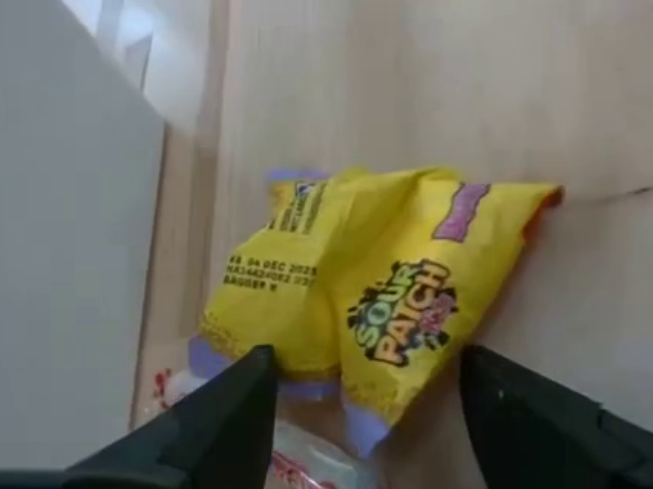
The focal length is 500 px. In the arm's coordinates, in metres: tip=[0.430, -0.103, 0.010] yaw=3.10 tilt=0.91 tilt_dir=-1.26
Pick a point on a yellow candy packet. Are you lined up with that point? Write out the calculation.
Yellow candy packet: at (365, 292)
Where the gripper would land if lowered straight down: (370, 366)
Offset right in the picture ≈ 0.002 m
Offset up in the picture ≈ 0.013 m
Picture right, in the arm's axes = (cos(yaw), sin(yaw)) = (cos(3.10), sin(3.10)) = (-0.999, 0.042)
Picture up, in the arm's axes = (-sin(yaw), cos(yaw)) = (-0.042, -0.999)
Move = offset right × picture right + offset up × picture up = 0.002 × (-0.999, 0.042) + 0.013 × (-0.042, -0.999) = (-0.003, -0.013) m
Goal = tip + move = (0.430, -0.103) + (-0.003, -0.013) = (0.427, -0.116) m
Length of the move = √((-0.003)² + (-0.013)²) = 0.013 m
Lined up (within 0.02 m)? 0.013 < 0.02, so yes
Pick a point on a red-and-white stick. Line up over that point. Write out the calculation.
Red-and-white stick: at (336, 479)
Where the gripper would land if lowered straight down: (370, 366)
Offset right in the picture ≈ -0.010 m
Offset up in the picture ≈ -0.022 m
Picture right, in the arm's axes = (cos(yaw), sin(yaw)) = (cos(3.10), sin(3.10)) = (-0.999, 0.042)
Picture up, in the arm's axes = (-sin(yaw), cos(yaw)) = (-0.042, -0.999)
Move = offset right × picture right + offset up × picture up = -0.010 × (-0.999, 0.042) + (-0.022) × (-0.042, -0.999) = (0.011, 0.022) m
Goal = tip + move = (0.430, -0.103) + (0.011, 0.022) = (0.441, -0.081) m
Length of the move = √(0.011² + 0.022²) = 0.025 m
Lined up before moving (within 0.02 m)? 0.025 ≥ 0.02, so no
